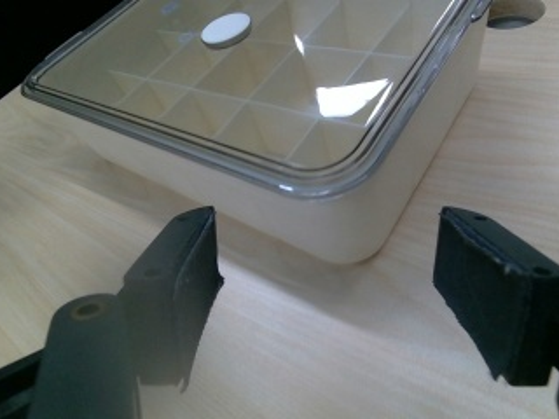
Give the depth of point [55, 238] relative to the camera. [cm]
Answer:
30.6 cm.
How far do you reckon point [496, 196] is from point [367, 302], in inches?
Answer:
3.8 in.
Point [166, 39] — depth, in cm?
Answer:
35.8 cm.
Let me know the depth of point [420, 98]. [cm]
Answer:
16.4 cm.
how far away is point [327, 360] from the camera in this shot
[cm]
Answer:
18.6 cm.
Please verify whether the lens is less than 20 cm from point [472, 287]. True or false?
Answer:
True.
